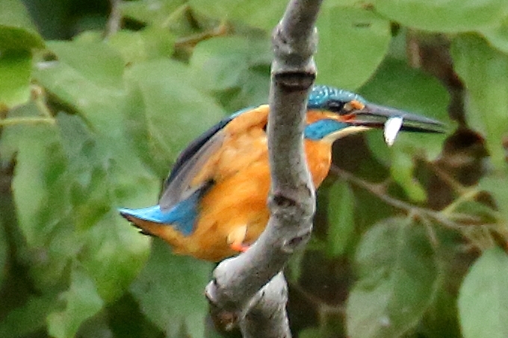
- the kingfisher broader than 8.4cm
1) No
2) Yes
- 1) No
